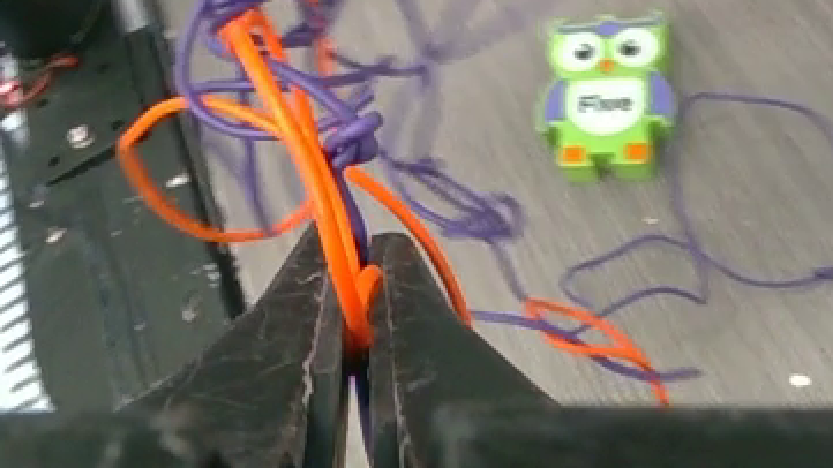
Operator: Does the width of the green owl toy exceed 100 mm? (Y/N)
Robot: N.
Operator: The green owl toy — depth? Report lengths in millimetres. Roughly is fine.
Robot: 404 mm.
